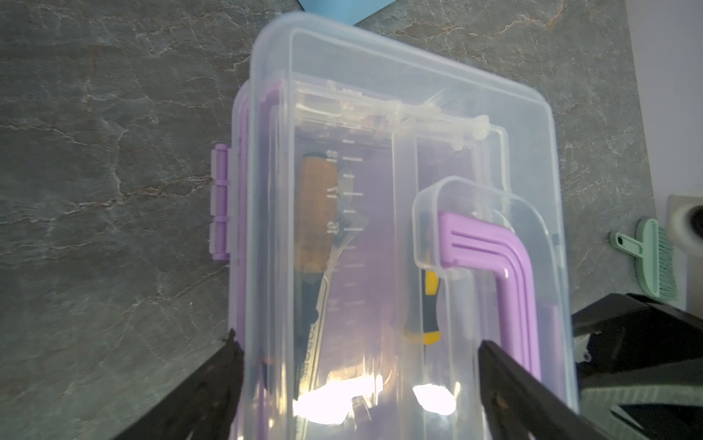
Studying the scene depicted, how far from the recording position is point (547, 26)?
14.19 inches

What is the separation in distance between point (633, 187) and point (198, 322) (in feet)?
2.121

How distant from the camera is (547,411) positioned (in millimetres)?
62

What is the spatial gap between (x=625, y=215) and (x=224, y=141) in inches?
22.95

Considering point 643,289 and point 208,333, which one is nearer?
point 208,333

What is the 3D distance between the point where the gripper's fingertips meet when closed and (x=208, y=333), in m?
0.122

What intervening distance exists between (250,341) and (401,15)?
299mm

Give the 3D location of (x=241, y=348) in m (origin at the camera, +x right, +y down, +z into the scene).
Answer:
(-0.044, 0.048, 0.096)

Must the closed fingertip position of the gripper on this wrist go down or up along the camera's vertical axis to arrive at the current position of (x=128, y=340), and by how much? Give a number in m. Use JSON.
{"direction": "down", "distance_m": 0.020}

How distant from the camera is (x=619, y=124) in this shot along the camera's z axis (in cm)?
42.1

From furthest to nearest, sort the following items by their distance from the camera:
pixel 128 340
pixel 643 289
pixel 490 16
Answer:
1. pixel 643 289
2. pixel 490 16
3. pixel 128 340

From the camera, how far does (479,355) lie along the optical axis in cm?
9.3

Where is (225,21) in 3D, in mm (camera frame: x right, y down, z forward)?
(-97, -139, 186)

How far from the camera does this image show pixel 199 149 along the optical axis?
0.173 meters

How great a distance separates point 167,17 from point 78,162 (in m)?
0.109

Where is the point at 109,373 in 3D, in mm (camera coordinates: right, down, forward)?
(-144, 86, 145)

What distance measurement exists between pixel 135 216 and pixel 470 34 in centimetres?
36.9

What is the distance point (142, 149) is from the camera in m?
0.160

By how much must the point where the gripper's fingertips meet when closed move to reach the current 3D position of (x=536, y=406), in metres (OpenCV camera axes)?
(0.048, -0.003, -0.030)

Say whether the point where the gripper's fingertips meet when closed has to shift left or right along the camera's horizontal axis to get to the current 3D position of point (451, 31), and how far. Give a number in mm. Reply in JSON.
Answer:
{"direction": "right", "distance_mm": 111}

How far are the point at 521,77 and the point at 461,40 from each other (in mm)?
106

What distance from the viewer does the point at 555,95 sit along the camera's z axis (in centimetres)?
35.3

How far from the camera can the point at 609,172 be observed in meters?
0.393

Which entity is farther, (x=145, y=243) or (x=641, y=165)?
(x=641, y=165)

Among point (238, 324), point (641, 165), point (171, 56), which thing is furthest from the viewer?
point (641, 165)

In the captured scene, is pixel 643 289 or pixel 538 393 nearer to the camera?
pixel 538 393

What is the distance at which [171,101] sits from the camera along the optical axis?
16.9 centimetres
